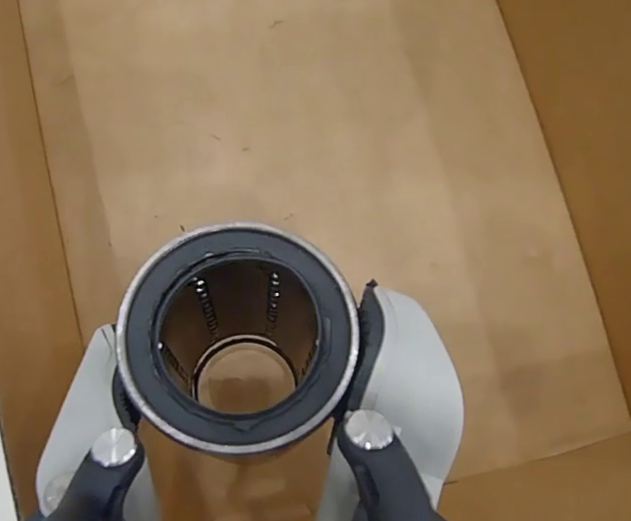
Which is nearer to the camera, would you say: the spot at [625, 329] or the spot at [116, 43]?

The spot at [625, 329].

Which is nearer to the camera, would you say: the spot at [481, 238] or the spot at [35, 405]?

The spot at [35, 405].

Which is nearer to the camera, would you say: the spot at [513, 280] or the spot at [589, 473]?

The spot at [589, 473].

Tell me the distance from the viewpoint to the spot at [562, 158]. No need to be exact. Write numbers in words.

Twenty centimetres.

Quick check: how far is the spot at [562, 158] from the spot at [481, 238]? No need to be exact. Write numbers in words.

Four centimetres.

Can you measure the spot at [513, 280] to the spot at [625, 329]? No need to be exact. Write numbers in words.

Four centimetres.

